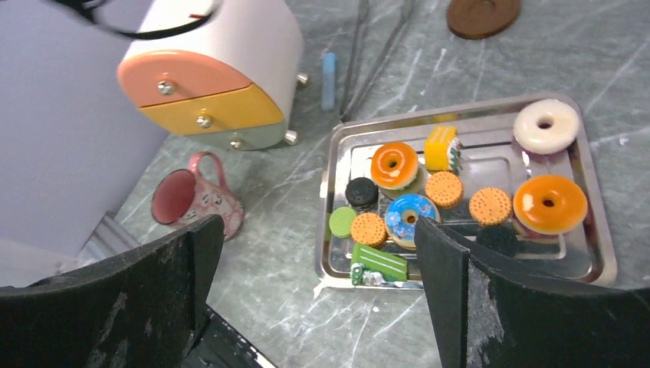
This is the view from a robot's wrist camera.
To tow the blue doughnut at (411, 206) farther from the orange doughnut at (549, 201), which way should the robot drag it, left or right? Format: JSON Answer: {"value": "left"}
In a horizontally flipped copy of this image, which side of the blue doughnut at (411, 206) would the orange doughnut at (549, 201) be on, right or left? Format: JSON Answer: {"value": "left"}
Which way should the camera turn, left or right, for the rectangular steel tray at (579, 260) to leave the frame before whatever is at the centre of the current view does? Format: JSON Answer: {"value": "left"}
